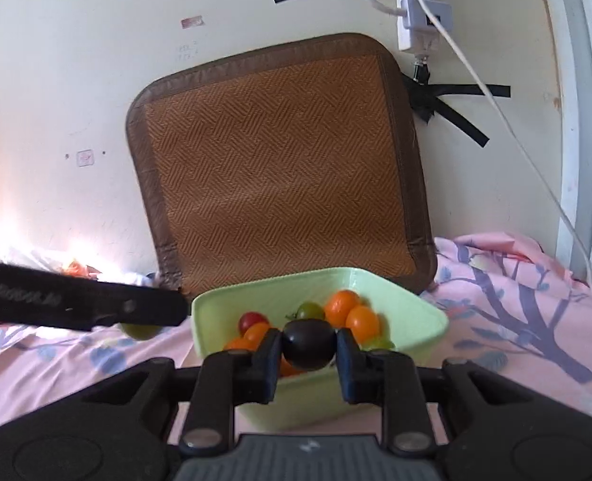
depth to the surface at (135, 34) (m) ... 0.425
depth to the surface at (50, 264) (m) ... 0.462
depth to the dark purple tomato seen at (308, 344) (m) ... 0.130
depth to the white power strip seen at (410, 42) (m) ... 0.380
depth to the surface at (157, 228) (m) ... 0.491
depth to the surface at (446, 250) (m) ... 0.451
